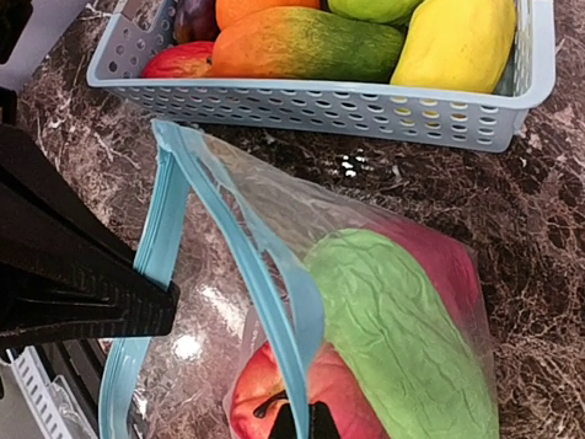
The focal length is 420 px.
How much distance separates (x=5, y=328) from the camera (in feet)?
0.365

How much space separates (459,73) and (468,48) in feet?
0.052

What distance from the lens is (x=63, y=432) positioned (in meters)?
0.312

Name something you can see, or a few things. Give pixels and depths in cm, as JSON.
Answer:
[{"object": "green leafy vegetable", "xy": [407, 364], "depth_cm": 13.4}, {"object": "light-blue basket", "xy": [327, 107], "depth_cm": 22.8}]

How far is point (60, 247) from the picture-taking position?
4.05 inches

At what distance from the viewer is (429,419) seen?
0.135m

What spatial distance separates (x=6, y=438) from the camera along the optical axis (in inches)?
13.51

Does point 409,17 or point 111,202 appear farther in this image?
point 111,202

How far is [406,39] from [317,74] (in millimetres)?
67

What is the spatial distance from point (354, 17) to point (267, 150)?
110mm

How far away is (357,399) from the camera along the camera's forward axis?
5.64 inches

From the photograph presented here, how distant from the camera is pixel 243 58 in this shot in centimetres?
21.9

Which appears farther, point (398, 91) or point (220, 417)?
point (220, 417)

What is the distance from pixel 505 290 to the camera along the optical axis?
21.9cm

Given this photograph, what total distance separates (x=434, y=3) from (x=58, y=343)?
1.320ft

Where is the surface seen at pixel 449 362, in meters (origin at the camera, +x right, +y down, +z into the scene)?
(0.056, 0.052, 0.139)

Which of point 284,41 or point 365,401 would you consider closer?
point 365,401

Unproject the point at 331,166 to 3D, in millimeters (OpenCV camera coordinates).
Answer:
(25, -35, 276)
